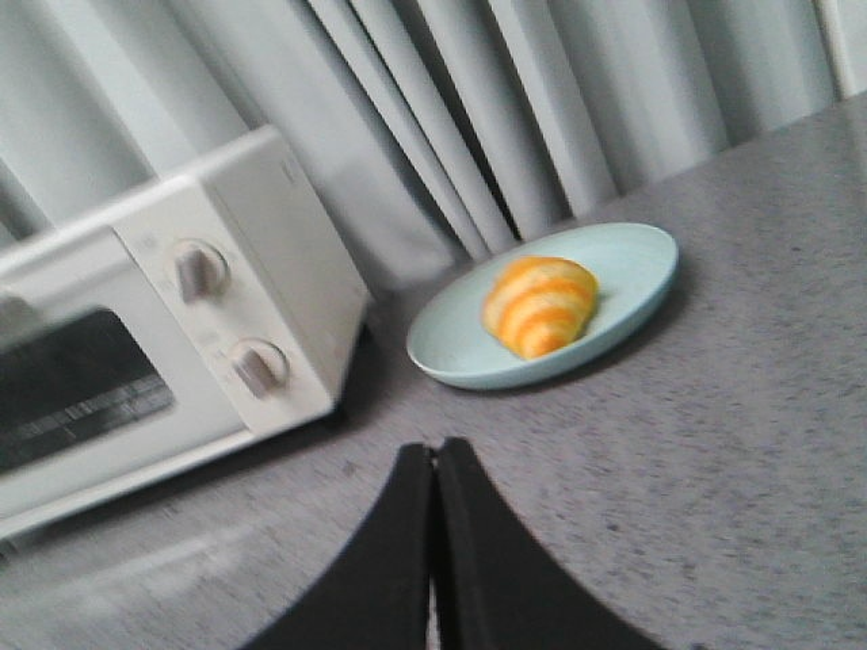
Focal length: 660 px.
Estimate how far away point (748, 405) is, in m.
0.316
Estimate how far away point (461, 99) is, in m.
0.658
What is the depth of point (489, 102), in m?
0.644
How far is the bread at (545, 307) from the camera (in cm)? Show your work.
Real size ~ 7.0 cm
Opposite edges: (498, 280), (583, 330)
Apparent size = sqrt((583 - 498)**2 + (330 - 280)**2) = 99 px
Depth = focal length * real size / apparent size = 660 * 7.0 / 99 = 46.7 cm
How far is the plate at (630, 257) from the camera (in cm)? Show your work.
Real size ~ 19.2 cm
Opposite edges: (417, 362), (677, 251)
Apparent size = sqrt((677 - 417)**2 + (362 - 251)**2) = 283 px
Depth = focal length * real size / apparent size = 660 * 19.2 / 283 = 44.8 cm
